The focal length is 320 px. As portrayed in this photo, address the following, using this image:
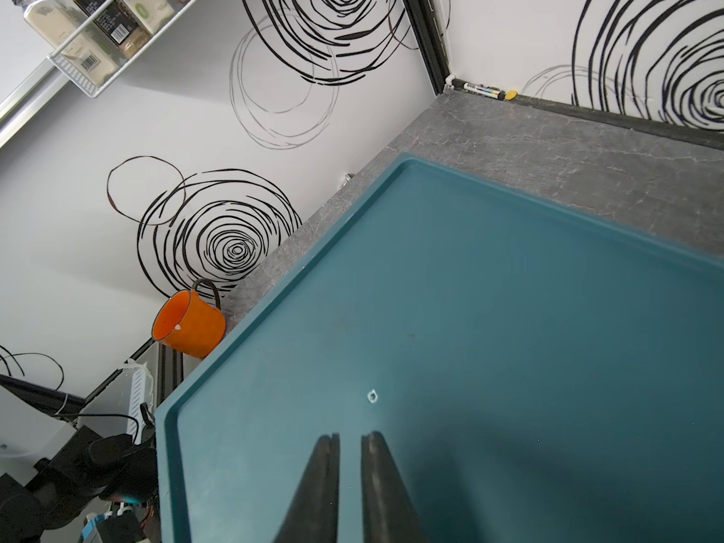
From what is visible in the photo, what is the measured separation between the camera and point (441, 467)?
0.098 meters

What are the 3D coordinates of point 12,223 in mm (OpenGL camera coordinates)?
(-554, 71, -481)

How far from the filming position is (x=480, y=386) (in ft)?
0.349

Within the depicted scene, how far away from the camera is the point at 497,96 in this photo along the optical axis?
1.822 ft

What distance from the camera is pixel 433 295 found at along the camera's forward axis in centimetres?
13.3

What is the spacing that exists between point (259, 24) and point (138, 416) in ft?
2.120

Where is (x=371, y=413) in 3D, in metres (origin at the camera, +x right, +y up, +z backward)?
(0.003, -0.048, -0.117)

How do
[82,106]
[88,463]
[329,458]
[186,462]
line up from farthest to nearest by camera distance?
[82,106]
[88,463]
[186,462]
[329,458]

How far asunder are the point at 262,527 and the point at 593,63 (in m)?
0.562

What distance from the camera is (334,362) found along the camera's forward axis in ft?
0.450

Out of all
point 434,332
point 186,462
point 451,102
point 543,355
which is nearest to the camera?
point 543,355

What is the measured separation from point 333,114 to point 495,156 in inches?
12.48

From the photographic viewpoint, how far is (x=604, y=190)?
1.192 ft

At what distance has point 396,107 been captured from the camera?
66.5 centimetres

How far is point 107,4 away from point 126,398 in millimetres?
595

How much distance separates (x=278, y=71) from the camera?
0.541 metres

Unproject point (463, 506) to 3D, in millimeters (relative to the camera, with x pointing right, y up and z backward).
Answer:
(28, -61, -90)

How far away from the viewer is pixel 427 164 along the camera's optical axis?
172 mm

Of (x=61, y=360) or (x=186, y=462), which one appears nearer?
(x=186, y=462)

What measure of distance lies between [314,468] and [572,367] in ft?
0.259

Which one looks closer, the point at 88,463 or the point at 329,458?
the point at 329,458

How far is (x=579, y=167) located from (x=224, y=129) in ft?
1.768

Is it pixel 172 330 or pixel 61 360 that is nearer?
pixel 172 330
